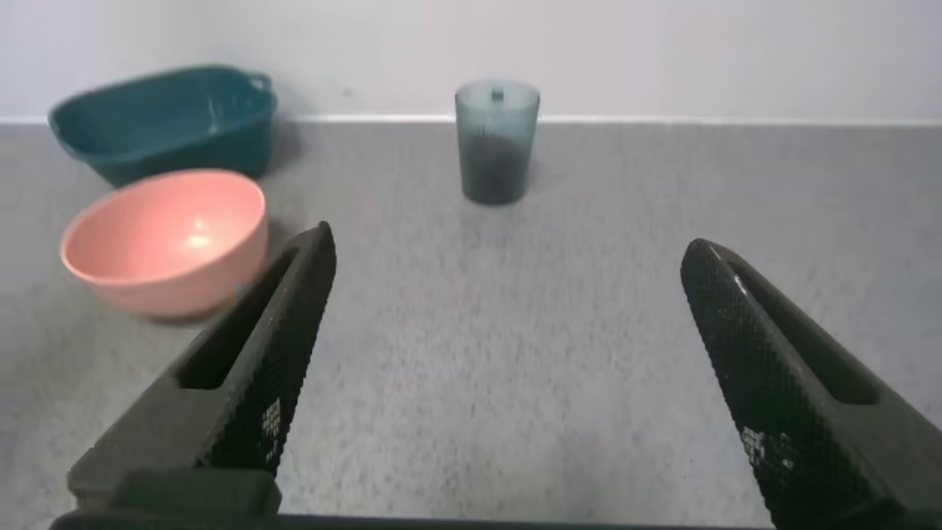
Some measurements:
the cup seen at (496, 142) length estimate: 5.2 inches
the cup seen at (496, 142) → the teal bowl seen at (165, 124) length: 17.1 inches
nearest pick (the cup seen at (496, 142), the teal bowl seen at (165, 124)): the cup
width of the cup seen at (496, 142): 3.0 inches
